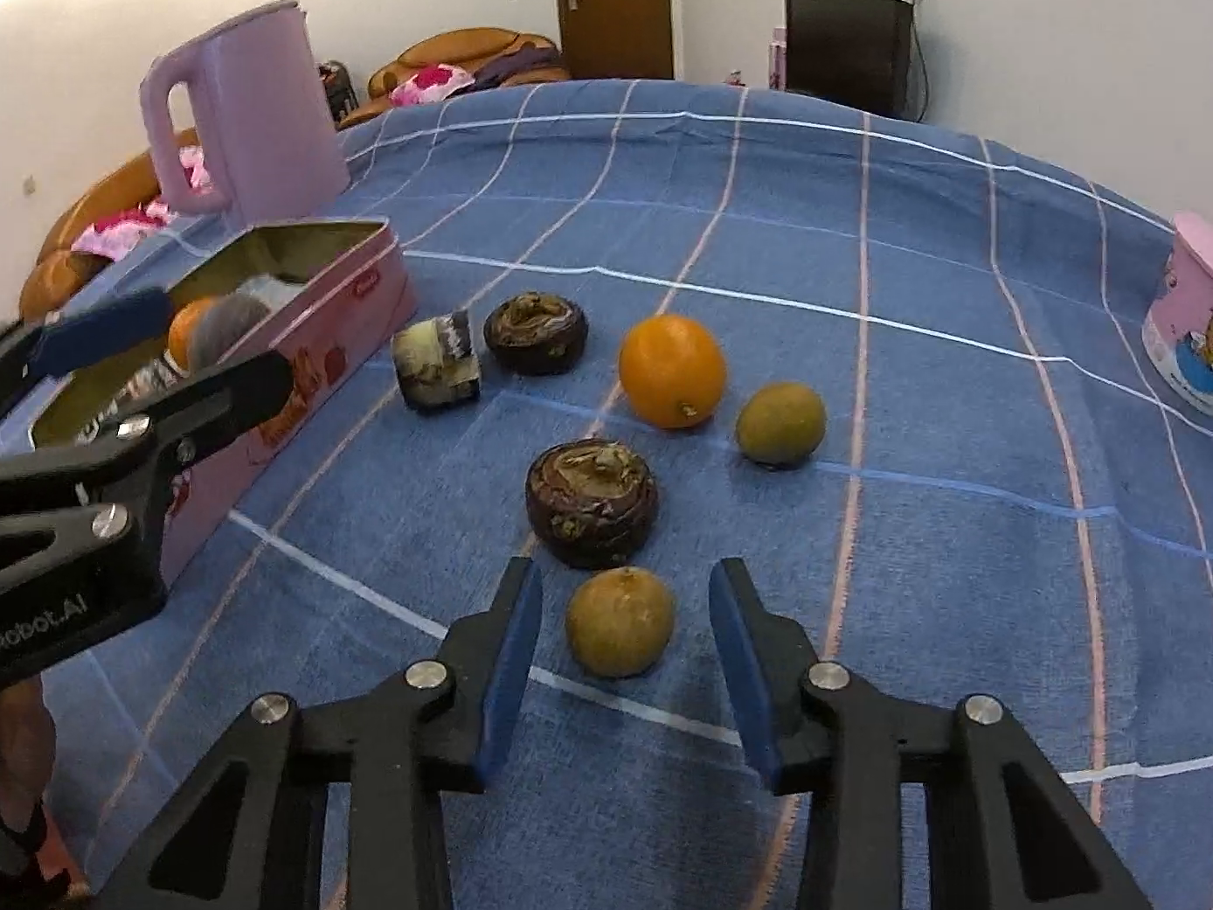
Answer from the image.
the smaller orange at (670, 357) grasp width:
3.5 centimetres
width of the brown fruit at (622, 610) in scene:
2.5 centimetres
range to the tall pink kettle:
35.6 centimetres
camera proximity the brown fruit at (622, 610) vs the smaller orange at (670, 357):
The brown fruit
